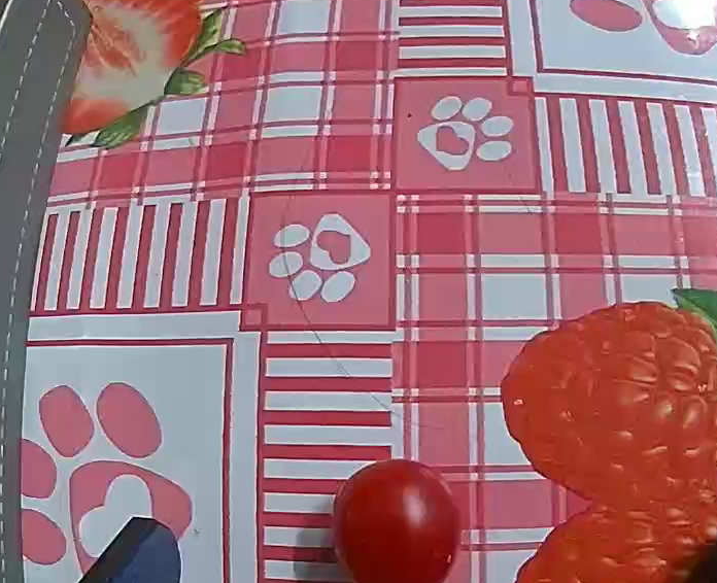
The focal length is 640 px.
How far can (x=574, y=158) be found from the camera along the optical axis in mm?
126

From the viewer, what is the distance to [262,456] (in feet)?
0.383

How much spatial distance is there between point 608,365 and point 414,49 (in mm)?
82

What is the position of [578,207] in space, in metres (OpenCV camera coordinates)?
(0.044, -0.018, 0.123)

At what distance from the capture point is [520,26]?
0.452 ft

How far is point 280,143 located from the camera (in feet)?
0.443

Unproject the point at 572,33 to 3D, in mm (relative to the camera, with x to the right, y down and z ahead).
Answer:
(49, -62, 136)

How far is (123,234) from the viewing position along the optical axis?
135 millimetres

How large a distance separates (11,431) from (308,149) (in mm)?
88

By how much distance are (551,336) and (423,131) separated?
2.01 inches

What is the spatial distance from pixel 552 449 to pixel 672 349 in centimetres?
3.1

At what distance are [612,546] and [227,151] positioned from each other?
0.372 feet

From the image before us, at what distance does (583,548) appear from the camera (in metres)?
0.104

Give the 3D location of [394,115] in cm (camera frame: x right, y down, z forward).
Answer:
(0.7, -3.8, 13.4)

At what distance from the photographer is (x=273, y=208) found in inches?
5.14

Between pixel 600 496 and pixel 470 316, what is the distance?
0.042 m

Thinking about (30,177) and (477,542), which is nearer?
(477,542)

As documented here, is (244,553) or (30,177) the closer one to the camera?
(244,553)

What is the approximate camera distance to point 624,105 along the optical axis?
0.423 feet

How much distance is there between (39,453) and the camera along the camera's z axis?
123 mm

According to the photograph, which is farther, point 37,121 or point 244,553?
point 37,121
